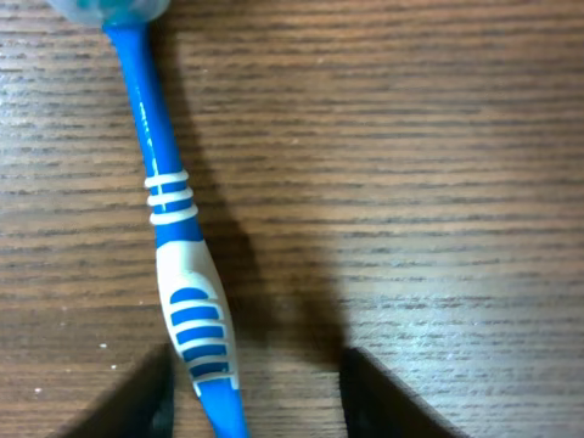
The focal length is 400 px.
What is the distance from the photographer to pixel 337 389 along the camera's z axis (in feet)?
0.335

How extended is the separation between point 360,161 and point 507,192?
0.111 feet

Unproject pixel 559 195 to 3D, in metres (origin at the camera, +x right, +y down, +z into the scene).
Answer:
(0.059, -0.005, 0.090)

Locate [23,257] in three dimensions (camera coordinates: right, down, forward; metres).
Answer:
(-0.058, 0.008, 0.082)

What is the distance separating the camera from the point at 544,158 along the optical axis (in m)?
0.087

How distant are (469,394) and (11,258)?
0.117 metres

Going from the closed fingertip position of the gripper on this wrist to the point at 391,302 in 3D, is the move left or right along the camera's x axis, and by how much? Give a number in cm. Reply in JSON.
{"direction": "right", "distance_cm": 2.9}

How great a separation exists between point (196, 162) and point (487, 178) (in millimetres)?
62

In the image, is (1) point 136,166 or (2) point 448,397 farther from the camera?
(2) point 448,397

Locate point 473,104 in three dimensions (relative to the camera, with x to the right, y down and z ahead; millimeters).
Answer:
(36, -23, 81)

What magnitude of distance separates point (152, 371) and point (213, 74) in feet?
0.190

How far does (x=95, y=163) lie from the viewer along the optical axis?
7.7cm

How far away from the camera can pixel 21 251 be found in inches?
3.20

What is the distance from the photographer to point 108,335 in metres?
0.090

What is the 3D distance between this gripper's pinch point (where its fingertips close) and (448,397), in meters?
0.050

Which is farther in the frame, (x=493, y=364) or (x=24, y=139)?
(x=493, y=364)

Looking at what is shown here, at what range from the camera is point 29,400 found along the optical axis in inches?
3.71

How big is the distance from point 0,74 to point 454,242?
0.099 metres

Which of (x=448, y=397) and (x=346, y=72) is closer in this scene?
(x=346, y=72)

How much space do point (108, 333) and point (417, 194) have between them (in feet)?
0.253

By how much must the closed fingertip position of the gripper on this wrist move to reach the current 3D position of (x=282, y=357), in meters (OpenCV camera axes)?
(0.004, -0.001, 0.002)

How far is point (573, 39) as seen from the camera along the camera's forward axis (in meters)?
0.079

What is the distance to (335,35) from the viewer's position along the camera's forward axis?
0.243 feet

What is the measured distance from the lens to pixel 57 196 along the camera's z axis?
0.078 metres
